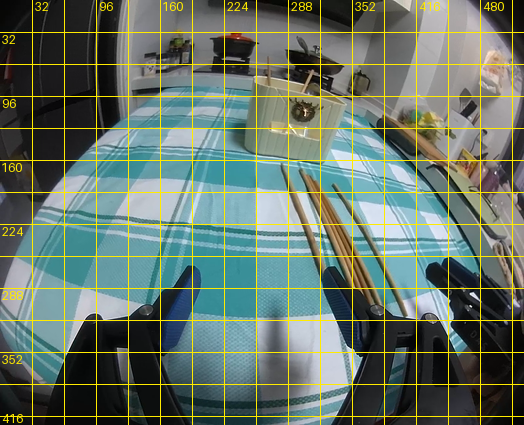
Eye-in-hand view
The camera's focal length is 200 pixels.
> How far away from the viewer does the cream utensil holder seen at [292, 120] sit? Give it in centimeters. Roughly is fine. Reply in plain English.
The distance between the lens and the cream utensil holder seen at [292, 120] is 30 centimetres.
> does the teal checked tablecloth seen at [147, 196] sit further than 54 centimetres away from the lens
No
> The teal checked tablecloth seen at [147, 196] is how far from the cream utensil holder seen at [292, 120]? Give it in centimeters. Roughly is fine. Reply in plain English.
distance from the cream utensil holder seen at [292, 120] to the teal checked tablecloth seen at [147, 196] is roughly 24 centimetres
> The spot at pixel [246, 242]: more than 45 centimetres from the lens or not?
No
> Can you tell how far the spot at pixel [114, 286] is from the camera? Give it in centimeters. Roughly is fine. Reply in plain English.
The spot at pixel [114, 286] appears at a camera distance of 15 centimetres.
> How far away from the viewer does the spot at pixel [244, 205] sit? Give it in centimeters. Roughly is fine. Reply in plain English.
Seen from the camera, the spot at pixel [244, 205] lies at a depth of 25 centimetres.
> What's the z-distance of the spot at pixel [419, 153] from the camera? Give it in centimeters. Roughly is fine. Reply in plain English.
The image puts the spot at pixel [419, 153] at a depth of 45 centimetres.
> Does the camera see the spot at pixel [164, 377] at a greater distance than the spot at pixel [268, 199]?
No
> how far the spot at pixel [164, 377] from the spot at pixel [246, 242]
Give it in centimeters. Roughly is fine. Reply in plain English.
A string stretched from the spot at pixel [164, 377] to the spot at pixel [246, 242] would measure 17 centimetres.
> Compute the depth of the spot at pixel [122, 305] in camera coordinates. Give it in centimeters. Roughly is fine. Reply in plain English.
In camera coordinates, the spot at pixel [122, 305] has a depth of 14 centimetres.
